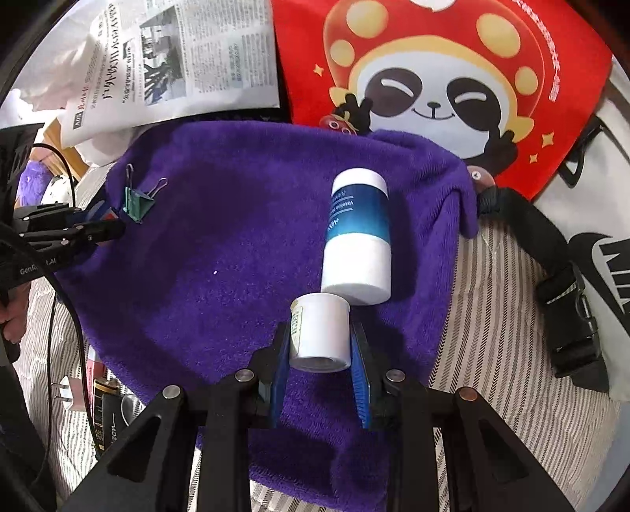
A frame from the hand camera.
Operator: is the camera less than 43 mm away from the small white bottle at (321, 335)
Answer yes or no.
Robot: no
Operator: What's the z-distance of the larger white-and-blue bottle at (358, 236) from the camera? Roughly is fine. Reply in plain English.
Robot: Estimated at 113 mm.
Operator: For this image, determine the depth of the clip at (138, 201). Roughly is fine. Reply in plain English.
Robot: I'd estimate 166 mm.
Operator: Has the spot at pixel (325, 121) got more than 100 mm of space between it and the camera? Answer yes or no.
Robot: yes
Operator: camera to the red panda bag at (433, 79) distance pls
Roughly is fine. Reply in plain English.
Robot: It's about 102 mm away.
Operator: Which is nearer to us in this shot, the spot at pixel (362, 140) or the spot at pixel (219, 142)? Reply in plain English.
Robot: The spot at pixel (362, 140), by the look of it.
